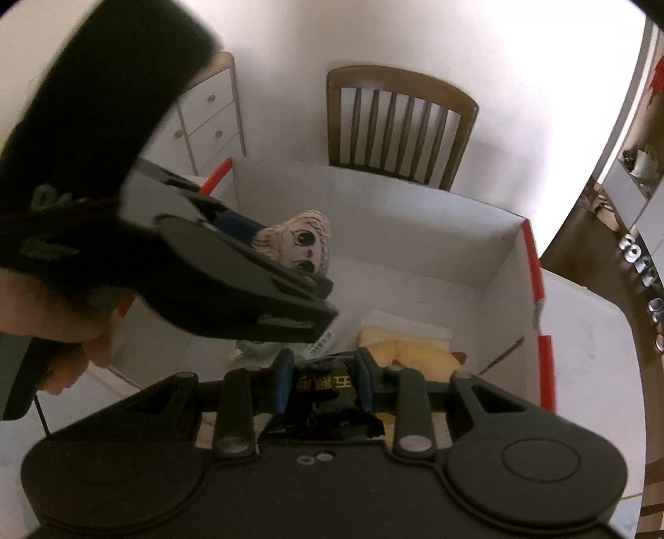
- What is the depth value of point (397, 159) in mm? Roughly is fine. Leave out the unit.
= 952
- At which pixel can you see a pale table, and how far away, in mm?
= (581, 332), 273 mm
- Please report the distance between the lens and the white drawer chest at (208, 120). Give it in mm. Roughly is fine. Leave out the unit.
= 813
